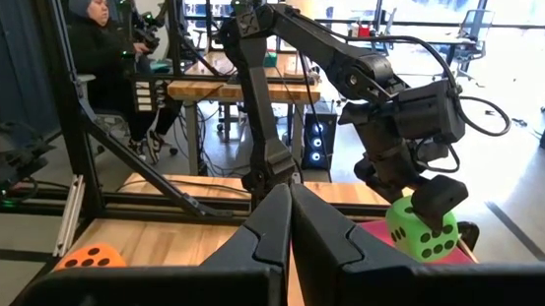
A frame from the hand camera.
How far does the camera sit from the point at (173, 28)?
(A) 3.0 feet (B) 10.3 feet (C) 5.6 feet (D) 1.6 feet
C
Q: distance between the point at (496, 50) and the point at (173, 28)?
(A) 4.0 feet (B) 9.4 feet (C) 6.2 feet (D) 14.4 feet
D
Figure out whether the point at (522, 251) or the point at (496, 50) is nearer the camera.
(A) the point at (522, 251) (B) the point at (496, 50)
A
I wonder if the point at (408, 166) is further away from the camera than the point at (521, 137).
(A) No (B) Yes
A
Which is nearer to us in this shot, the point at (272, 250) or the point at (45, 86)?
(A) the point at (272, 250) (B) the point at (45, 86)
A
